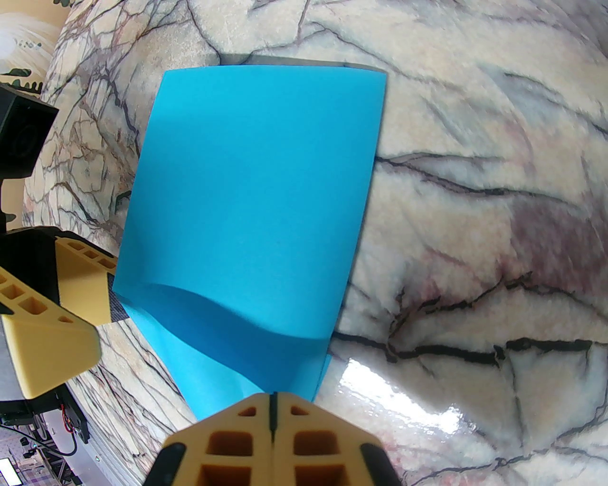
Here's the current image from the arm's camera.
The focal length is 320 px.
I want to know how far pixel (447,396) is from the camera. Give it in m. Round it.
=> 0.09
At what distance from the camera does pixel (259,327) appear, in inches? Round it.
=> 5
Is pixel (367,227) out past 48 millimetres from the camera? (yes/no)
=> Yes.
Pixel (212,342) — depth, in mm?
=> 120
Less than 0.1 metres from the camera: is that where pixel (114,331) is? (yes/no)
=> No.
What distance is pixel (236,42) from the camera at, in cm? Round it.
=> 13
